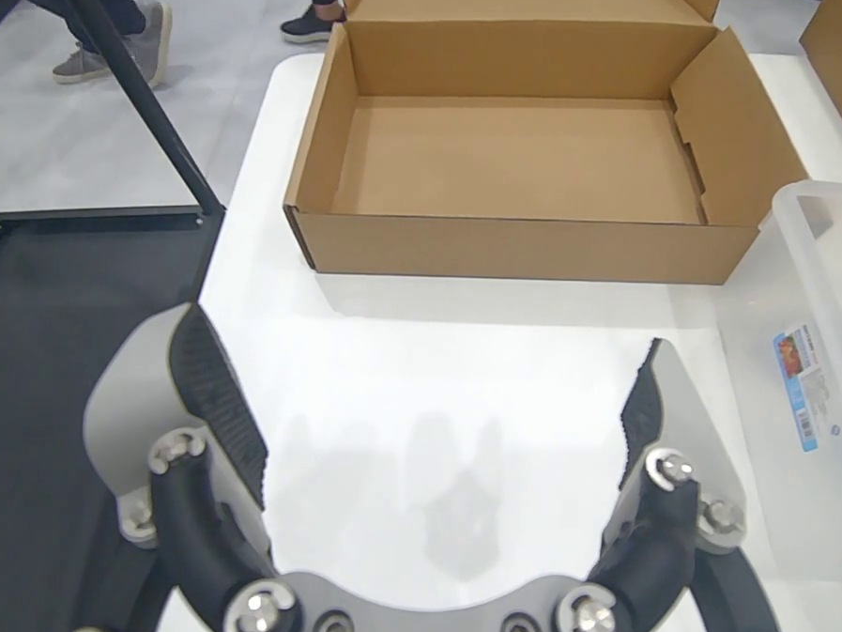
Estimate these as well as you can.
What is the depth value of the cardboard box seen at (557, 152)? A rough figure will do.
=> 15 inches
